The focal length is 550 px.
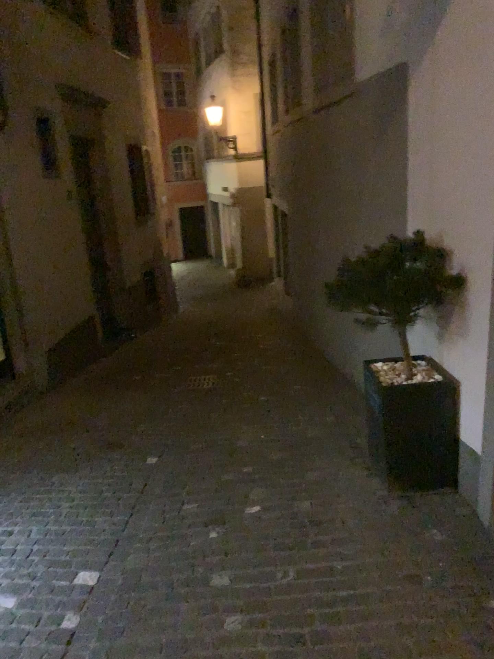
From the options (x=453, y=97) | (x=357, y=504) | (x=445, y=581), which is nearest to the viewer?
(x=445, y=581)

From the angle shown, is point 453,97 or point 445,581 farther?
point 453,97

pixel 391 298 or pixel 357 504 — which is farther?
pixel 357 504

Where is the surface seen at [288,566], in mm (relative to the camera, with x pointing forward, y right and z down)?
(2631, 203, 1172)

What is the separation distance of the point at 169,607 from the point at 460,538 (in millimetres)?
1453

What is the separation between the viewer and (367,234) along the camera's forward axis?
447cm

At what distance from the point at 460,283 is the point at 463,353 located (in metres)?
0.39

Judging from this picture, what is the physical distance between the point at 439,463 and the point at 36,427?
335cm

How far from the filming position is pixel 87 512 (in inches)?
131

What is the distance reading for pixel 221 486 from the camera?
3561 mm

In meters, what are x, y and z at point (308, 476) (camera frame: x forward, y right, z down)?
(3.60, 0.41, 1.01)

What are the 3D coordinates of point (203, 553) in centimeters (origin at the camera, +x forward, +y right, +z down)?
(281, -22, 119)

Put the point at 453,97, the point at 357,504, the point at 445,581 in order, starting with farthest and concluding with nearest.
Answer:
the point at 357,504, the point at 453,97, the point at 445,581

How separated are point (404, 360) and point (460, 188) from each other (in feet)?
3.40

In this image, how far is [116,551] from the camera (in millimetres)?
2895

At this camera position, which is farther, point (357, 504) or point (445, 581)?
point (357, 504)

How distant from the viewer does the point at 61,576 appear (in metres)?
2.69

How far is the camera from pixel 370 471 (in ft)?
11.7

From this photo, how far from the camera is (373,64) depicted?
160 inches

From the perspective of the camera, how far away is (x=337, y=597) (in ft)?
7.81

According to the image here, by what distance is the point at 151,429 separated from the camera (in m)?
4.70

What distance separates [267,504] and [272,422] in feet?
4.94

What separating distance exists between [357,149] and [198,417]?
2715 millimetres
